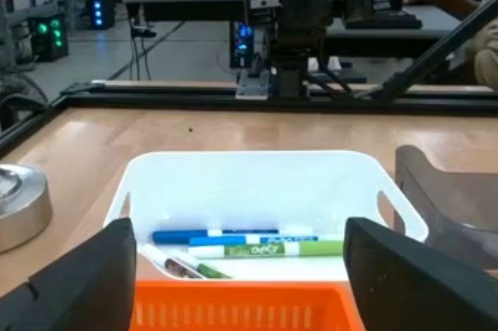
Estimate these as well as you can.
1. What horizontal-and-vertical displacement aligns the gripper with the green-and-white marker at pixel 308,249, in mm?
82 to the right and 148 down
